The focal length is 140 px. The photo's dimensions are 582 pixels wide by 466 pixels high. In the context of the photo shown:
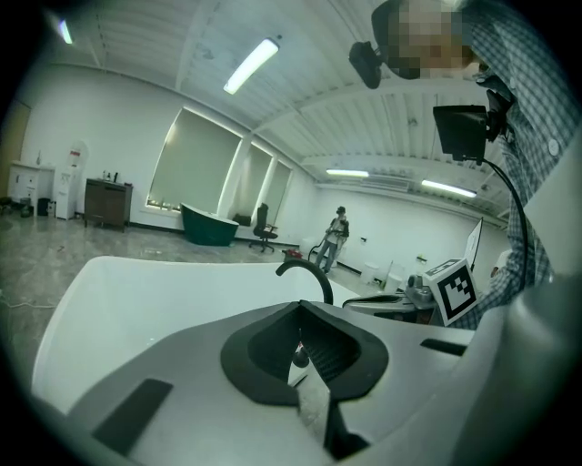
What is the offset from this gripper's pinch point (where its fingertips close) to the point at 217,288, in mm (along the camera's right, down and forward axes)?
(-480, 302, 633)

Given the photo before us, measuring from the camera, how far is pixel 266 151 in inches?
148.06

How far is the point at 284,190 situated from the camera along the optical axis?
4652 mm

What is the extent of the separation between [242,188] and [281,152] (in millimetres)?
1769

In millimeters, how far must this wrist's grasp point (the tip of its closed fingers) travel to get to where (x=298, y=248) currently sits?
5368

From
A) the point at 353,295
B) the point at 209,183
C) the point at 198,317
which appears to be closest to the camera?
the point at 198,317

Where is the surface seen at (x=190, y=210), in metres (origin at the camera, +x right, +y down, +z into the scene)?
(-1.998, -0.396, 2.251)

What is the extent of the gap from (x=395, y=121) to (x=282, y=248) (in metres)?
4.380

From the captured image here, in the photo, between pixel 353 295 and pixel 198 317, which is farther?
pixel 353 295

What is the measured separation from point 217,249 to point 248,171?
232.1cm

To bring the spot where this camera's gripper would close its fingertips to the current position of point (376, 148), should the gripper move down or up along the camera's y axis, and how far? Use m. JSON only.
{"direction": "up", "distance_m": 1.939}

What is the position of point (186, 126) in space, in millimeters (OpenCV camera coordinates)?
(-2415, -2343, 2149)

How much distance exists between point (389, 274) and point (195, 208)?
5.237 metres

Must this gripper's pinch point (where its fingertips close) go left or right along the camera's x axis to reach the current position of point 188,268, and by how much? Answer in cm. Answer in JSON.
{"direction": "left", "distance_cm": 60.4}

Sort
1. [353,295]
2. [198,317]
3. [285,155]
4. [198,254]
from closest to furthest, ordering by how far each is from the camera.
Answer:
[198,317]
[353,295]
[198,254]
[285,155]

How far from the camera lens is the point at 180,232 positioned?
8.761ft

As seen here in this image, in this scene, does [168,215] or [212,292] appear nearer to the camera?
[212,292]

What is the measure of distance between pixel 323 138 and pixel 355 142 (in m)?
0.779

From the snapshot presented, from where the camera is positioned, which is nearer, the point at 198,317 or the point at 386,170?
the point at 198,317

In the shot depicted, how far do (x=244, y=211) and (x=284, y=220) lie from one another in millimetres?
1517

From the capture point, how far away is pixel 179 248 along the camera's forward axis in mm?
2062

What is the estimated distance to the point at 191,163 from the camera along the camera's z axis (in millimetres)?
2548

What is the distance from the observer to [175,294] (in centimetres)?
56.4

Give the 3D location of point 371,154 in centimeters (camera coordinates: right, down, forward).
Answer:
(188.7, -189.5, 285.4)

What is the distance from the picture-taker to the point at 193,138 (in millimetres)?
2364

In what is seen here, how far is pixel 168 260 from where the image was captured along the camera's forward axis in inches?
61.55

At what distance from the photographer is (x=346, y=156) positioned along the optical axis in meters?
3.308
